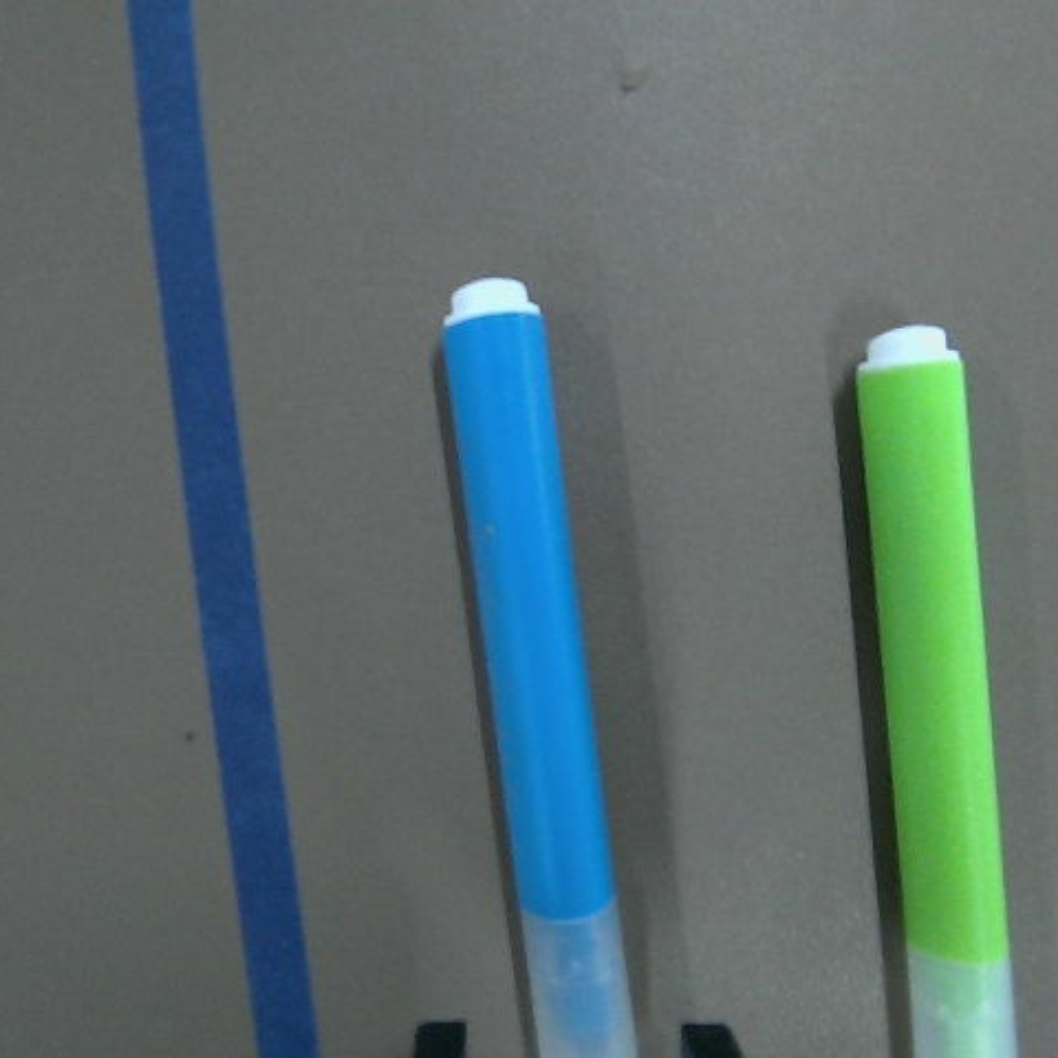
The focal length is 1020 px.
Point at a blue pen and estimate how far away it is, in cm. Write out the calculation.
Location: (497, 347)
Opposite edges: (490, 676), (584, 664)
Apparent span = sqrt((584 - 490)**2 + (676 - 664)**2) = 95 px
Real span ~ 1.4 cm
Distance from the camera = focal length * real span / apparent span = 1020 * 1.4 / 95 = 15.0 cm
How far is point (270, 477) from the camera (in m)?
0.16
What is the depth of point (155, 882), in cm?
16.5
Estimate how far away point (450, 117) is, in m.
0.16
